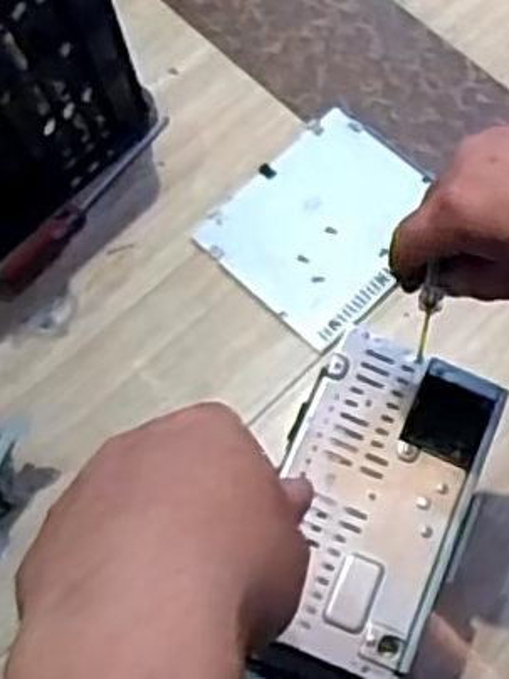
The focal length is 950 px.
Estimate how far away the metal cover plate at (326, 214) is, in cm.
79.0
